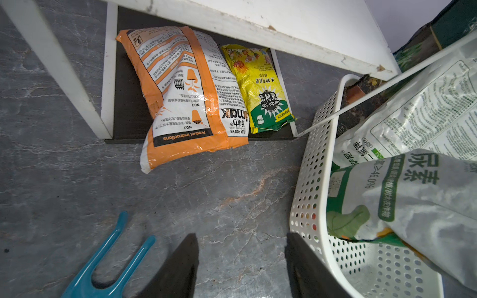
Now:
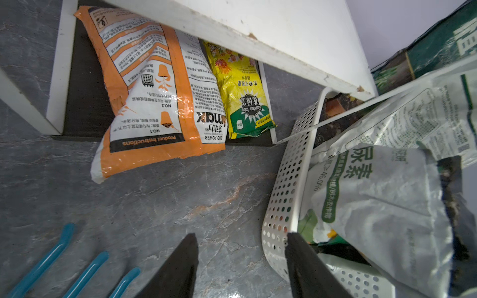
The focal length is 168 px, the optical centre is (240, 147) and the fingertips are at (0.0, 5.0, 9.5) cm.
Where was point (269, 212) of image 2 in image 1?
[295, 203]
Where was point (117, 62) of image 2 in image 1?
[152, 72]
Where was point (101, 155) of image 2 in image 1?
[147, 150]
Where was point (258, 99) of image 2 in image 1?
[276, 95]
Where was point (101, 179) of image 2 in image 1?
[148, 170]
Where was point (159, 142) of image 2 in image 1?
[192, 137]
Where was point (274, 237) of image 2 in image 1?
[304, 226]
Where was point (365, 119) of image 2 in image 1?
[390, 101]
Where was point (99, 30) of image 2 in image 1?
[136, 47]
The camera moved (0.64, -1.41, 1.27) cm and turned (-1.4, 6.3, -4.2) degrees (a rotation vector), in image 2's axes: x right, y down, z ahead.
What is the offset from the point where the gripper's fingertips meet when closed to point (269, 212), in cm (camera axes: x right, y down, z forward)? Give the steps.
Same point in image 1: (295, 203)
Lens distortion: small, but non-square pixels can throw off triangulation
Depth by eye ≈ 25.4 cm
Right of the camera ≈ 4.4 cm
Down from the camera ≈ 9.2 cm
Offset = (right, down, depth) - fingertips = (4.4, 9.2, 25.4) - (0.0, 5.0, 9.5) = (4.4, 4.2, 15.9) cm
Would closing now pinch that exact spot? no
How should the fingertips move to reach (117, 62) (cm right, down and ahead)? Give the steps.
Same point in image 1: (152, 72)
Lens distortion: small
Without the rotation = (152, 72) rotated by (1.4, -6.3, 4.2) degrees = (132, 54)
Disparity in x = 132 - 117 = 15 px
Pixels from centre = 132 - 240 = -108 px
Depth = (focal length * move right - pixels from centre * move ahead) / disparity = (168 * 0.64 - (-108) * 1.27) / 15 = (107.52 - (-137.16)) / 15 = 244.68 / 15 = 16.3 cm
Right of the camera ≈ -11.9 cm
Down from the camera ≈ -7.7 cm
Offset = (right, down, depth) - fingertips = (-11.9, -7.7, 16.3) - (0.0, 5.0, 9.5) = (-11.9, -12.7, 6.8) cm
Would closing now pinch that exact spot? no
